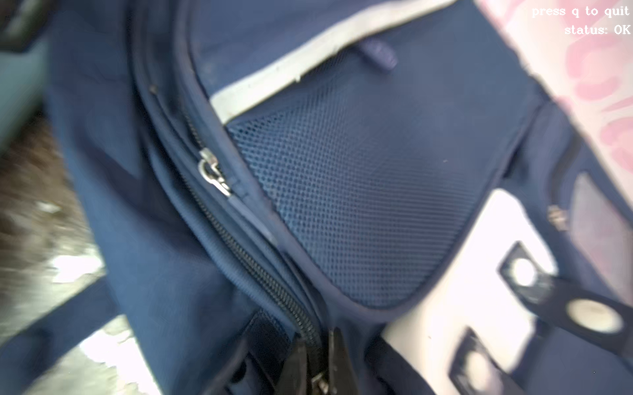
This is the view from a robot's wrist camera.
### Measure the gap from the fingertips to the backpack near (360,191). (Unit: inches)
2.2 in

